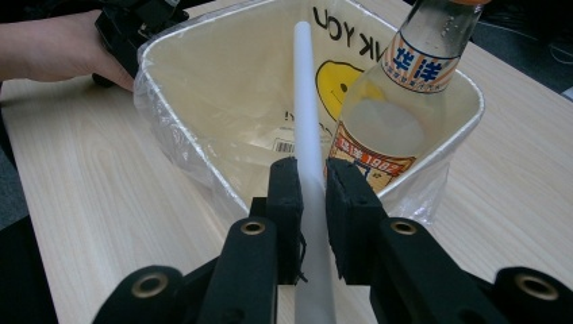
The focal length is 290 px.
> How far is the bin at pixel x=176, y=127 from me, looking through this camera, in cm?
14.0 centimeters
> Estimate the distance from the camera to the spot at pixel x=50, y=272. Measure in cm.
23.4 centimeters
> Please compare the spot at pixel x=495, y=65 and the spot at pixel x=341, y=178 and say which is nearer to the camera.
the spot at pixel x=341, y=178
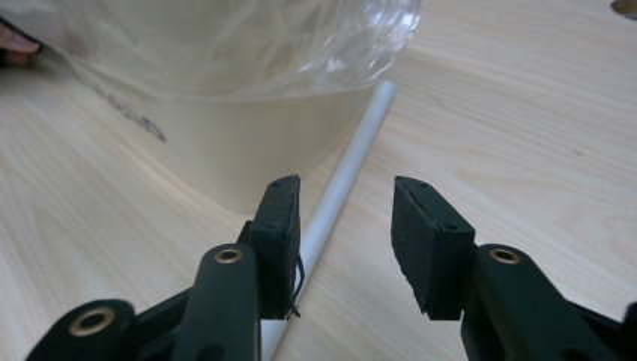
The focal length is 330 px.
> How far is the white tube at pixel x=350, y=176 from me, looking through this camera, in cm?
19.3 centimeters
> Estimate the distance from the camera to the spot at pixel x=126, y=80. Measure in cm.
12.3 centimeters
> Please compare the spot at pixel x=371, y=45 and the spot at pixel x=445, y=215 and say which is nearer to the camera.
the spot at pixel x=445, y=215
